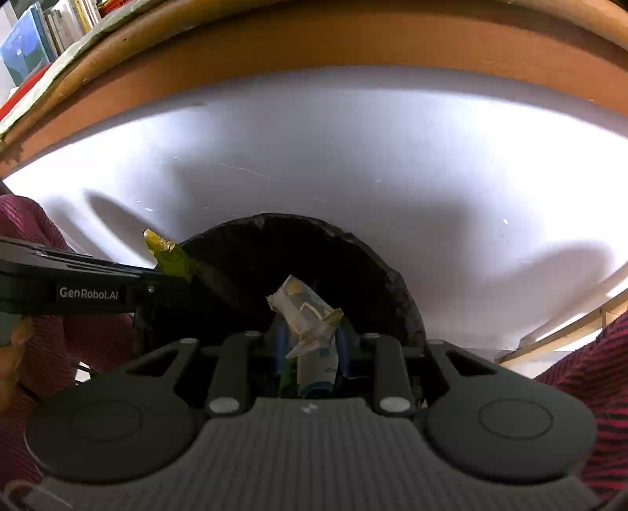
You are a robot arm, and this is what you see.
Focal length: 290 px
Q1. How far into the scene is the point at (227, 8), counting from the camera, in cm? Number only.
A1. 10.1

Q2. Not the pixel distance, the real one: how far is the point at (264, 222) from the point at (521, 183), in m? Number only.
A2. 0.253

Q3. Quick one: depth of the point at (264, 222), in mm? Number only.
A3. 310

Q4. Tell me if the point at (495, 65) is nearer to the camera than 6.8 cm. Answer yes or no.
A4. No.

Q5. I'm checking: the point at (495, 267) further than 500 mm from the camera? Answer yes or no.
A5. No.

